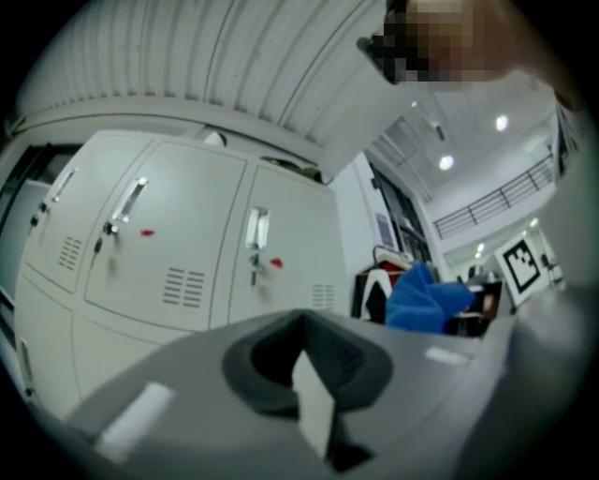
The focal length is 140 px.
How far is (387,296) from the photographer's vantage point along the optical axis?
0.676 meters

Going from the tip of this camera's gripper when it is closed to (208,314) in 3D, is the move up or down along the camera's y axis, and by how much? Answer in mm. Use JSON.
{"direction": "down", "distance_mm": 74}

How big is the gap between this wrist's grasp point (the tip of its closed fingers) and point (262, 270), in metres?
0.189

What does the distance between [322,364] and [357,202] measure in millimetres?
1633

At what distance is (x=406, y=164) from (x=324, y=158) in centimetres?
415.4

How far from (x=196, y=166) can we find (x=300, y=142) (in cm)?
118.7

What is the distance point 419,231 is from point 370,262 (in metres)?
4.409

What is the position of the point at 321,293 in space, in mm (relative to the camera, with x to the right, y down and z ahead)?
(50, 130, 326)

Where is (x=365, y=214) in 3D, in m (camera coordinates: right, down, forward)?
(0.734, -0.292, 1.501)

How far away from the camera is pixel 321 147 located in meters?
1.323

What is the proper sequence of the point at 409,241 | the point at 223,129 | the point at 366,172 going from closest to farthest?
the point at 223,129, the point at 366,172, the point at 409,241

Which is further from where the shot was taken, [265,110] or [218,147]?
[265,110]

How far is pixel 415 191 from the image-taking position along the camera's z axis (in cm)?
433.2

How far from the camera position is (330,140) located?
1180 millimetres

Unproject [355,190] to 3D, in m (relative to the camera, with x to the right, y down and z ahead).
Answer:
(0.656, -0.592, 1.585)

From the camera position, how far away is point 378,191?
2.009 m

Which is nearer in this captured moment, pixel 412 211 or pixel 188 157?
pixel 188 157

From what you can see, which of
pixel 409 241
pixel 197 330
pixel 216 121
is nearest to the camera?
pixel 197 330

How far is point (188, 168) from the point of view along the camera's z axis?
0.265 metres

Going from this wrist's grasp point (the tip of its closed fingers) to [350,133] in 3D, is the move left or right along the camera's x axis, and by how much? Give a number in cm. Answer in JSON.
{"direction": "right", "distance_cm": 42.4}

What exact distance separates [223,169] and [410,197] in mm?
6173

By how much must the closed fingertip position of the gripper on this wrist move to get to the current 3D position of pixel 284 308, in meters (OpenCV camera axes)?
(-0.042, 0.087, 0.160)

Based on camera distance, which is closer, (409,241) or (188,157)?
(188,157)

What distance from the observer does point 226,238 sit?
26.4cm

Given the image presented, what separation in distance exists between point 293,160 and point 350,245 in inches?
36.37

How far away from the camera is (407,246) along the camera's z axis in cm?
275.7

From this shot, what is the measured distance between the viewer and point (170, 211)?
220mm
